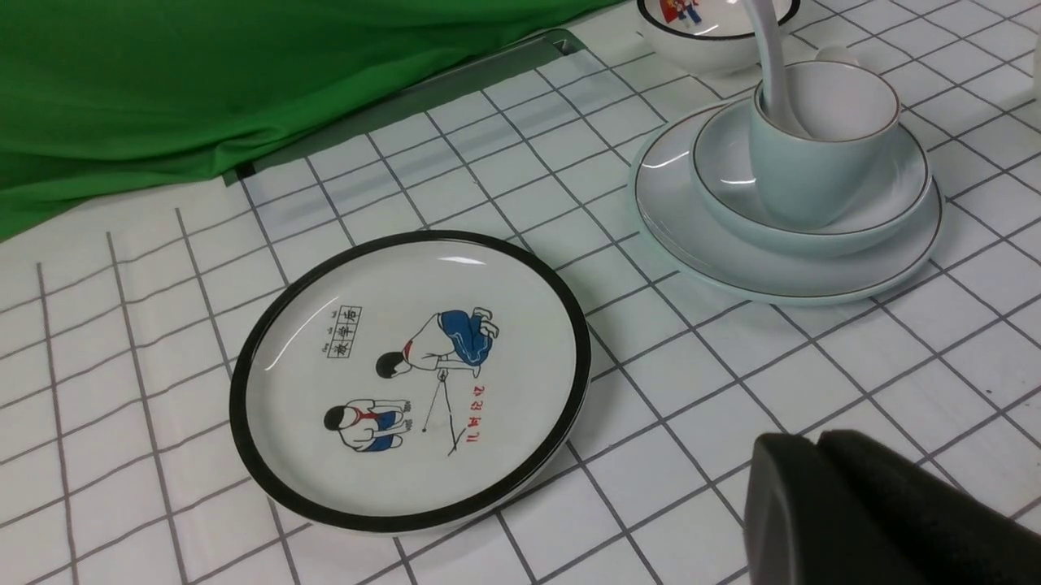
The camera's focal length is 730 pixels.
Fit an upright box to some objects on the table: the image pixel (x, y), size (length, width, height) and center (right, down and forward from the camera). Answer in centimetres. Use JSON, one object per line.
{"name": "white plate with black rim", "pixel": [413, 382], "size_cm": [17.9, 17.9, 2.3], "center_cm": [-5.6, 4.2, 38.9]}

